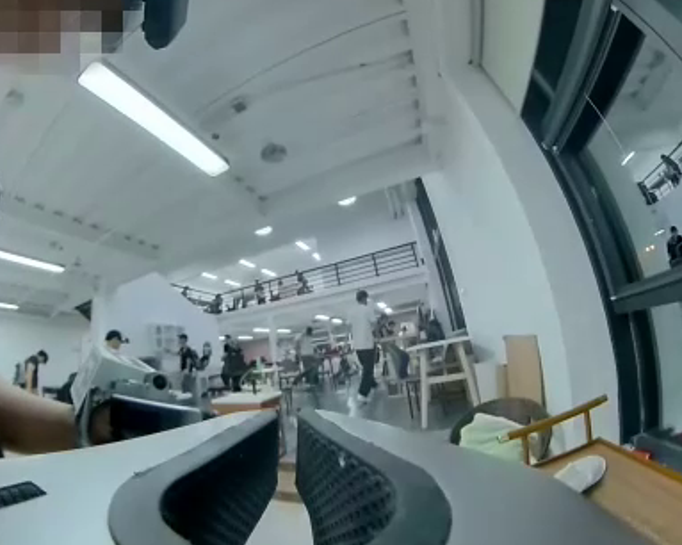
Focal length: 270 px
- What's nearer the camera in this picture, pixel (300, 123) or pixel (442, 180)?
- Pixel (300, 123)
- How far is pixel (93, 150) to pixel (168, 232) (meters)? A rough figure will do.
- About 1.7 m
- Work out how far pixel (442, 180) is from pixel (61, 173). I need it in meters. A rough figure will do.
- About 3.8 m
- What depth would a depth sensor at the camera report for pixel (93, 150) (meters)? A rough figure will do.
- About 1.6 m
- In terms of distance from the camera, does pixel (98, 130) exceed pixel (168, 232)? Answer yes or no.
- No
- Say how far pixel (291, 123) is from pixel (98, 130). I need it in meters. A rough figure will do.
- About 1.6 m
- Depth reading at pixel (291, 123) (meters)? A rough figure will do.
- About 2.0 m
